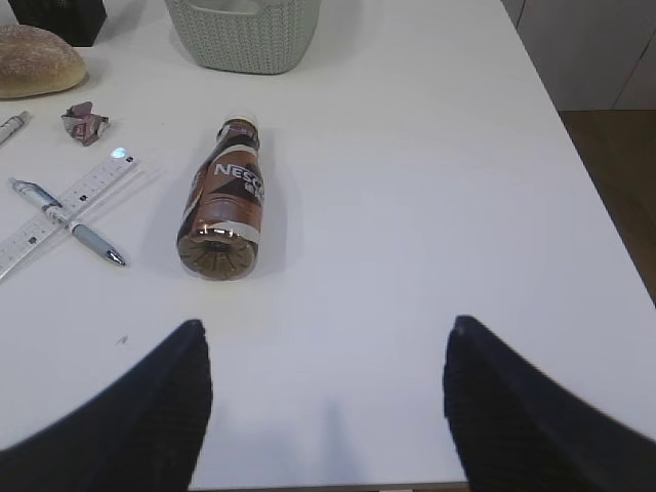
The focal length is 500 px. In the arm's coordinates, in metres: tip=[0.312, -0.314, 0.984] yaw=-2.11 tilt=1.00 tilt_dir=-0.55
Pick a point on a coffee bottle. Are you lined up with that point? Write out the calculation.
Coffee bottle: at (223, 200)
Spot straight below the gripper: (316, 463)
Error right in the picture: about -0.065 m
Error up in the picture: about 0.166 m
Picture right, in the arm's axes = (cos(yaw), sin(yaw)) = (cos(-2.11), sin(-2.11)) = (-0.513, -0.858)
Picture up, in the arm's axes = (-sin(yaw), cos(yaw)) = (0.858, -0.513)
Move = error right * picture right + error up * picture up = -0.065 * (-0.513, -0.858) + 0.166 * (0.858, -0.513) = (0.176, -0.029) m
Target = tip + move = (0.312, -0.314) + (0.176, -0.029) = (0.488, -0.343) m
Length of the move = sqrt(0.176^2 + (-0.029)^2) = 0.178 m
Lined up (within 0.02 m)? 0.178 >= 0.02, so no
